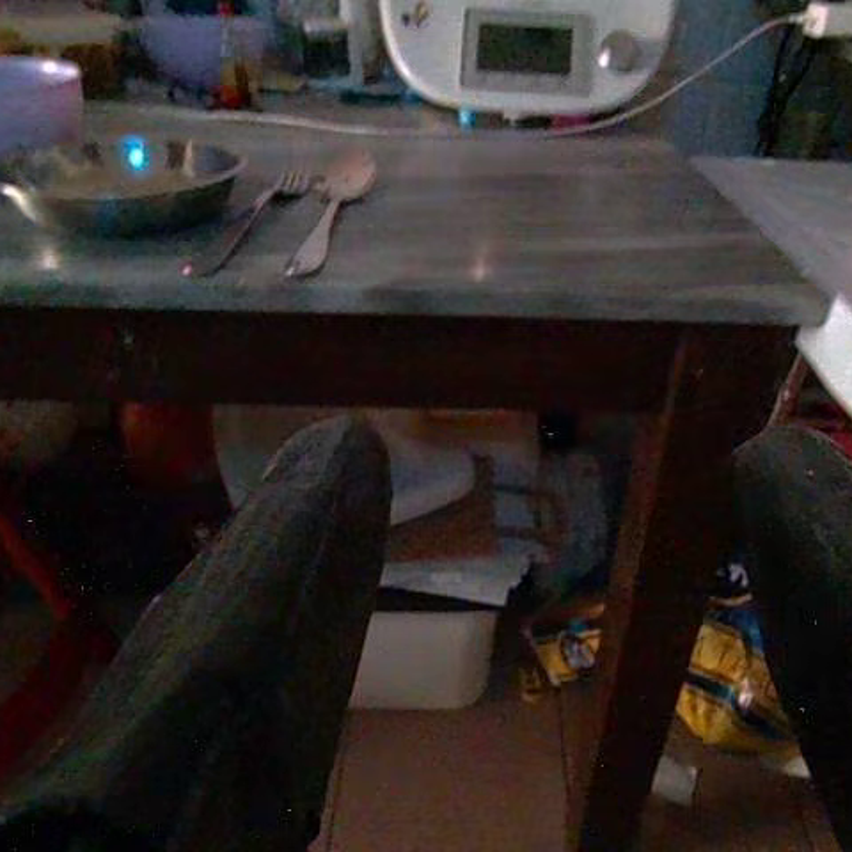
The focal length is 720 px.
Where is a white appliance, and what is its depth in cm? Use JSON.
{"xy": [513, 57], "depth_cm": 69.5}
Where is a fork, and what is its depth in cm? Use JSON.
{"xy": [293, 185], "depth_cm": 47.5}
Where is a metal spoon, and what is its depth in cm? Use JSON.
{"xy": [352, 173], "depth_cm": 51.0}
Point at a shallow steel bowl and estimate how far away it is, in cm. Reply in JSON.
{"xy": [103, 199], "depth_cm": 38.7}
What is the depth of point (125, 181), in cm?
45.6
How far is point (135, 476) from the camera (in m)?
0.974
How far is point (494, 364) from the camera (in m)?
0.407
